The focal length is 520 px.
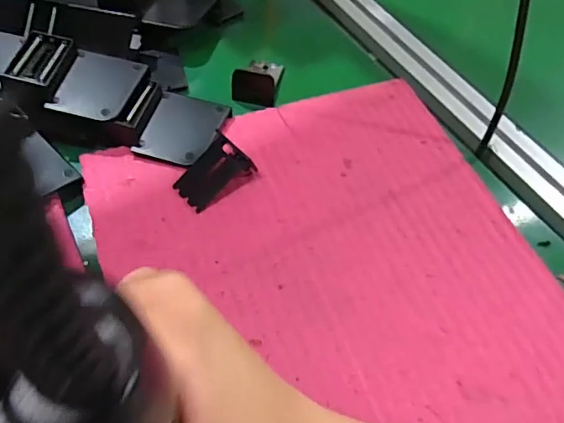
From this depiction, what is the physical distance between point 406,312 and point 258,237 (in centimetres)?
11.6

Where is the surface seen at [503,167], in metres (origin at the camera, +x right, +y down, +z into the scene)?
(0.185, -0.037, 0.446)

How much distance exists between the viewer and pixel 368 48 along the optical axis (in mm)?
530

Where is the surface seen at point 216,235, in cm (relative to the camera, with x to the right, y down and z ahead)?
(-4.9, 1.8, 38.1)

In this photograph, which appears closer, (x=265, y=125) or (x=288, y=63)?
(x=265, y=125)

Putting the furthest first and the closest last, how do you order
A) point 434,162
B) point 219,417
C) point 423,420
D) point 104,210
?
point 434,162 → point 104,210 → point 423,420 → point 219,417

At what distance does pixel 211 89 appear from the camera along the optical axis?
48.3 centimetres

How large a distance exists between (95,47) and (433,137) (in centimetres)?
30.1

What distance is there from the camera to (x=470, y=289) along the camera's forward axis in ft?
1.206

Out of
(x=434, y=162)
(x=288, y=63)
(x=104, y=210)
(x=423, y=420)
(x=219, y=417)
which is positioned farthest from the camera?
(x=288, y=63)

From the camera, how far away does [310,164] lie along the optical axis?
42.3cm

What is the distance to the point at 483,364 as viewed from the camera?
0.338m

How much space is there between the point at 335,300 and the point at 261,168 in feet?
0.412

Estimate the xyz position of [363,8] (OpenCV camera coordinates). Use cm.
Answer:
(8.6, -21.6, 55.5)

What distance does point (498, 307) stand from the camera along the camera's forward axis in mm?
361

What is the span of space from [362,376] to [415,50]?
13.26 inches

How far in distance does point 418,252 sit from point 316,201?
0.274 feet

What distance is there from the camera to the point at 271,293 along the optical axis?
355 millimetres

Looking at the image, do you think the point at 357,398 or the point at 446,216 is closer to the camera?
the point at 357,398

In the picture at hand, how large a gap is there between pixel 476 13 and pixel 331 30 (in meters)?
0.177

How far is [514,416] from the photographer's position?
32.7 centimetres

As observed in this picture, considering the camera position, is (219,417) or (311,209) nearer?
(219,417)

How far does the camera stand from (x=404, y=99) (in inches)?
18.63
